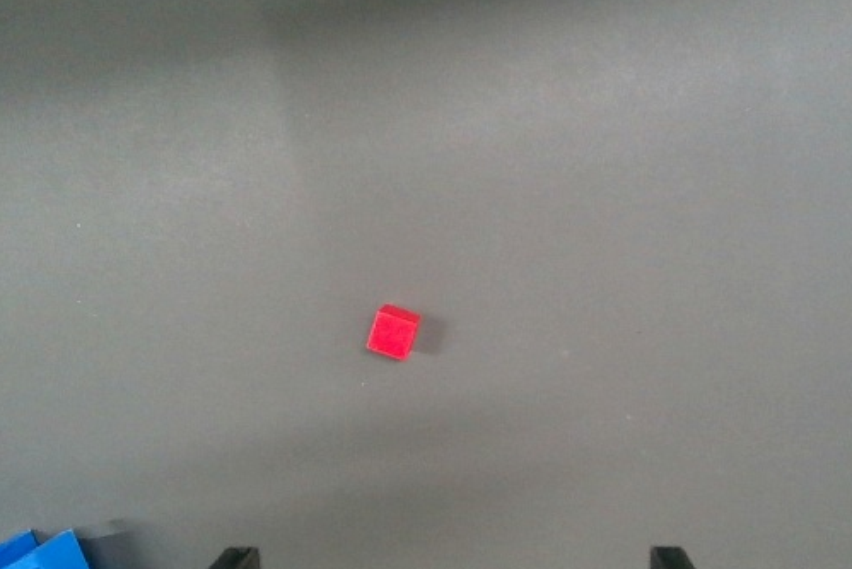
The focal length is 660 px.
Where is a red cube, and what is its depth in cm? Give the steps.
Position in the image: (396, 325)
Endpoints: (386, 354), (401, 308)
Size in the image = √((401 - 386)² + (354 - 308)²) = 48 px
Actual size ≈ 4.3 cm
Depth = focal length × actual size / size in the image = 660 × 4.3 / 48 = 59.1 cm
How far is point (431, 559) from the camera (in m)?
0.651
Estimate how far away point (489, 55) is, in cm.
55.5
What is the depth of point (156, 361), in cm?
61.5
